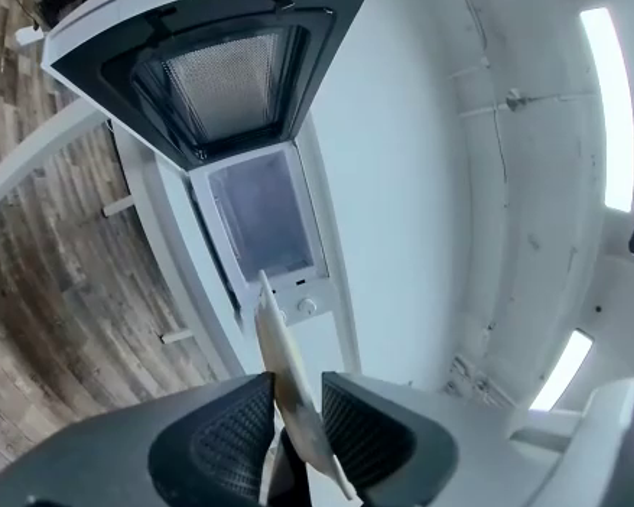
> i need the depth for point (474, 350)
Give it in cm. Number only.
246.3
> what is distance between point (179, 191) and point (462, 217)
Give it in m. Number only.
2.554
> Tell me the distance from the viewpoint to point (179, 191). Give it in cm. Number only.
36.3
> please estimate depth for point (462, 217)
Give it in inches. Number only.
84.3
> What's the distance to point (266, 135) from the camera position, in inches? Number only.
15.0
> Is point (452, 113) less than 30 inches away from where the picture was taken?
no
